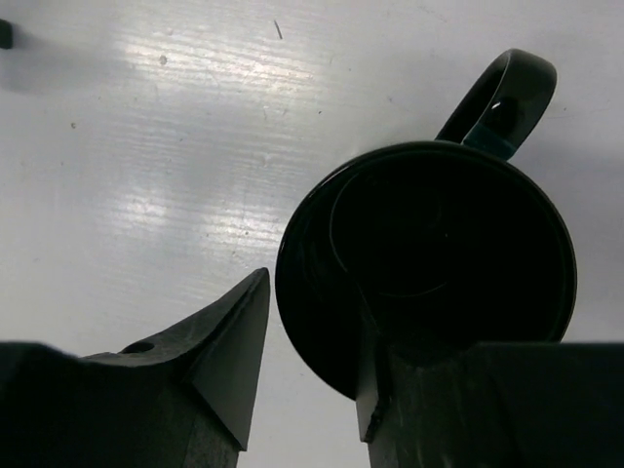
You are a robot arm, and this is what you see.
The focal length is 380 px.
Between point <359, 55> and point <204, 420>, which is further from where the shot was taken? point <359, 55>
need distance point <204, 420> to point <359, 55>
[cm] Round it. roughly 16 cm
Which one is farther, camera-wise: point <387, 204> or point <71, 405>? point <387, 204>
